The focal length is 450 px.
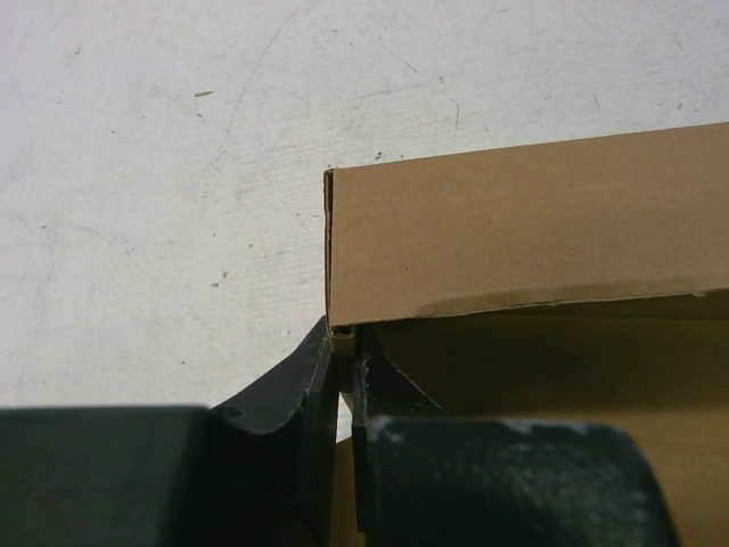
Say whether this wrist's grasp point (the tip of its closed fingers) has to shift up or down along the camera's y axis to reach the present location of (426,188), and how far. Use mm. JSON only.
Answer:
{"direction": "up", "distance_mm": 43}

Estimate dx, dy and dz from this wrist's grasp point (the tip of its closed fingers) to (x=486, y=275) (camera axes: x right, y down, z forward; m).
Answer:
(0.036, -0.018, -0.039)

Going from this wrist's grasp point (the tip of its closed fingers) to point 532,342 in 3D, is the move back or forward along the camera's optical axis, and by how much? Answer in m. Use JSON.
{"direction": "forward", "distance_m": 0.024}

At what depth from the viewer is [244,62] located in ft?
0.926

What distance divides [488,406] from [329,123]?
0.557ft

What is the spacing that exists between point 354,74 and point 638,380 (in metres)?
0.212

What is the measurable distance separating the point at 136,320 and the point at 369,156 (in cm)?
14.6

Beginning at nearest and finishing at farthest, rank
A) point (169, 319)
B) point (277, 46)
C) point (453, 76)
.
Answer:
point (169, 319)
point (453, 76)
point (277, 46)

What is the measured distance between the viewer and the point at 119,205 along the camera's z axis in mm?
258

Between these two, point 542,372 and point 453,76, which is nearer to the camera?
point 542,372

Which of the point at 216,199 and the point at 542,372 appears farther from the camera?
the point at 216,199

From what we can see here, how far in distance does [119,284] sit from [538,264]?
21.4 centimetres

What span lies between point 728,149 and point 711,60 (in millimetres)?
135

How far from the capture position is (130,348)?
22.1 centimetres

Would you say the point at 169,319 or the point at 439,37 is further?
the point at 439,37

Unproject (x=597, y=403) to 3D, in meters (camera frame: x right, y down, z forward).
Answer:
(0.087, 0.046, 0.164)

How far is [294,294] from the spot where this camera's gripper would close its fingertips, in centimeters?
7.0

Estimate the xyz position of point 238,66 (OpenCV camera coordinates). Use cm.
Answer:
(-7.8, -13.4, 28.2)

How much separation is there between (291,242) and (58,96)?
0.222 m

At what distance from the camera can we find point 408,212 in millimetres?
125

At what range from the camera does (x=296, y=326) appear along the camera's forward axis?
207mm

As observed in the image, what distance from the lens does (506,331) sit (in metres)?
0.175

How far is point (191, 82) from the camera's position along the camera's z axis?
28.5 cm

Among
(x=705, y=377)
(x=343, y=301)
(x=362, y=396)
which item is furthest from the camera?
(x=705, y=377)

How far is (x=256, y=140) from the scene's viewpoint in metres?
0.255

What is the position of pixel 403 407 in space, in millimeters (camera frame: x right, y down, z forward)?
(7, 22, 77)

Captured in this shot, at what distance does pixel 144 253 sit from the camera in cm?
24.1
